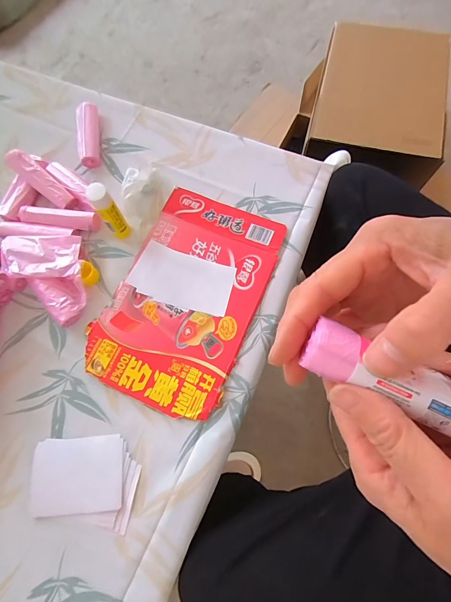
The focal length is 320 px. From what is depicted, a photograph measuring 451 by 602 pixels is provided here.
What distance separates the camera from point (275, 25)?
123.2 cm

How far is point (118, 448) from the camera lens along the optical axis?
1.366ft

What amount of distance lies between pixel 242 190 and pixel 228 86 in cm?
82.6

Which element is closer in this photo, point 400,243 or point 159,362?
point 400,243

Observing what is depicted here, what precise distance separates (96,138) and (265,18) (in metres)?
1.112

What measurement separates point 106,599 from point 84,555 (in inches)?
2.02

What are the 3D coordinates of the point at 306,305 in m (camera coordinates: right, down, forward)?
(0.040, 0.002, 0.161)

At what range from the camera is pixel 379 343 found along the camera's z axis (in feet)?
0.452

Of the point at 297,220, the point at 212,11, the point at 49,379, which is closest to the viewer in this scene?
the point at 49,379

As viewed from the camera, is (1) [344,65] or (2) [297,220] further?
(1) [344,65]

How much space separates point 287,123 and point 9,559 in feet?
4.006

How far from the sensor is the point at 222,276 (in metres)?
0.480

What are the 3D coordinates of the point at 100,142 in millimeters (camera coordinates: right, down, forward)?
(-213, -271, 553)

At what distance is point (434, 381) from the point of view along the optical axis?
14.2 cm

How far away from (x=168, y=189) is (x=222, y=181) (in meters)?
0.090

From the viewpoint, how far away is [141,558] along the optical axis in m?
0.376

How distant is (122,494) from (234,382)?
0.193 metres

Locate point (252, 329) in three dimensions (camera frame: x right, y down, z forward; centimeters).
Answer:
(3.8, 4.1, 45.9)

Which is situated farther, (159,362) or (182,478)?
(159,362)

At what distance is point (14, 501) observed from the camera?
15.63 inches

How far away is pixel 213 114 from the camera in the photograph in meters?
1.130

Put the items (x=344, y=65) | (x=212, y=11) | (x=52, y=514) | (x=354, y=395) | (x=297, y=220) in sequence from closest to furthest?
(x=354, y=395)
(x=52, y=514)
(x=297, y=220)
(x=344, y=65)
(x=212, y=11)

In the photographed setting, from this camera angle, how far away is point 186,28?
4.120 feet
